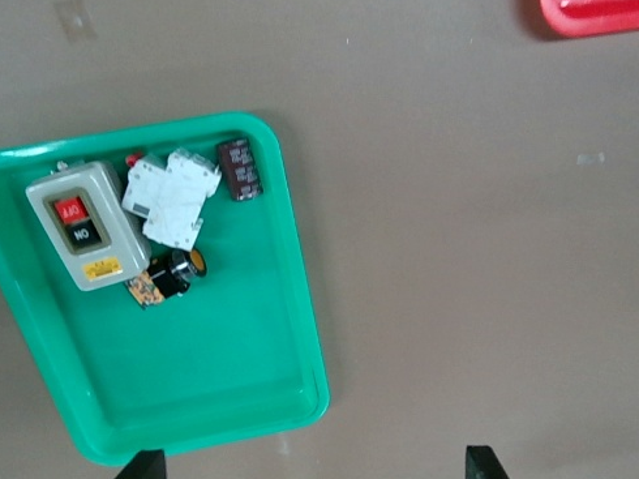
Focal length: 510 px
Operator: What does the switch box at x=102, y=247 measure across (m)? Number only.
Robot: 0.063
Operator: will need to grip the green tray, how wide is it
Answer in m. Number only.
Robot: 0.262
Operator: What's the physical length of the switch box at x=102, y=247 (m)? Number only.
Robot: 0.099
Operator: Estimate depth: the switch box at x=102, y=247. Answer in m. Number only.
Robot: 0.416
